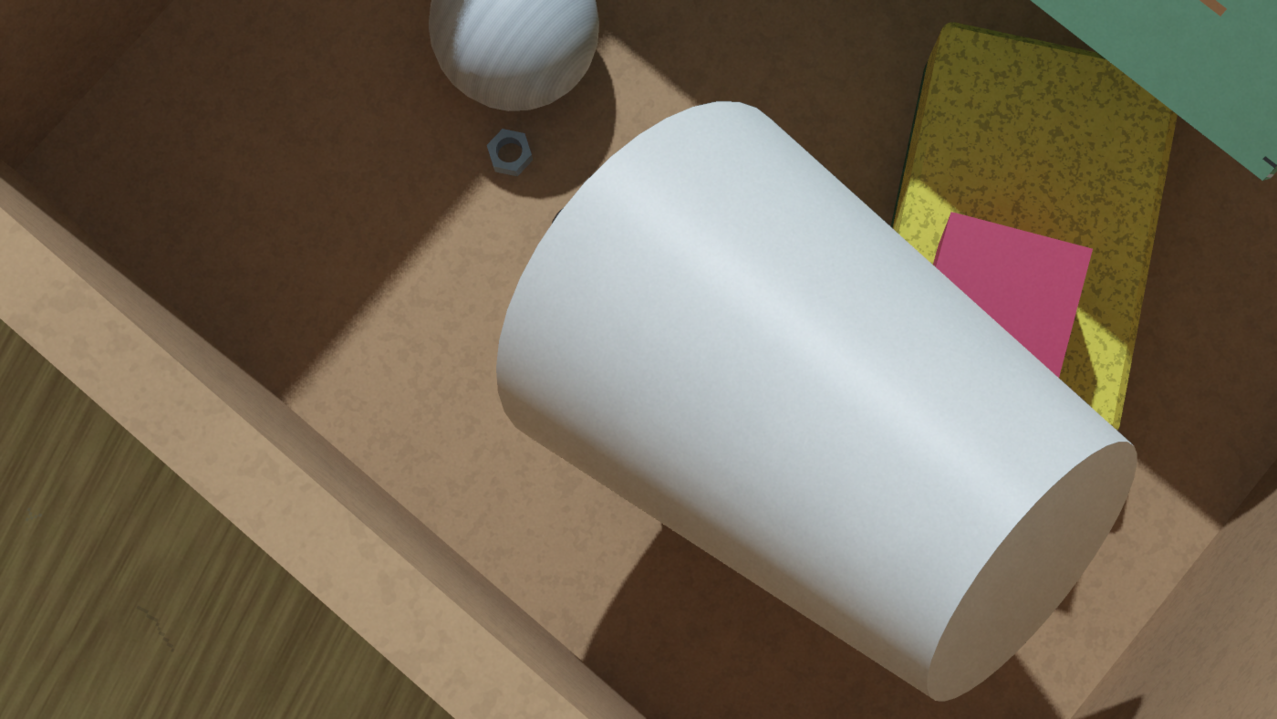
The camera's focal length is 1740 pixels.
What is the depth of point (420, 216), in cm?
42.1
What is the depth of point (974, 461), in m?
0.29
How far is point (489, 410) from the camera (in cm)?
41.3
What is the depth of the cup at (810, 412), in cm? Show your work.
Physical size ≈ 11.8 cm
Edges: (564, 207), (1051, 613)
Size in pixels = √((1051 - 564)² + (613 - 207)²) = 634 px
Depth = focal length · physical size / size in pixels = 1740 · 11.8 / 634 = 32.4 cm
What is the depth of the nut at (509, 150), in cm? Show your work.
Physical size ≈ 1.2 cm
Edges: (502, 129), (517, 175)
Size in pixels = √((517 - 502)² + (175 - 129)²) = 48 px
Depth = focal length · physical size / size in pixels = 1740 · 1.2 / 48 = 43.5 cm
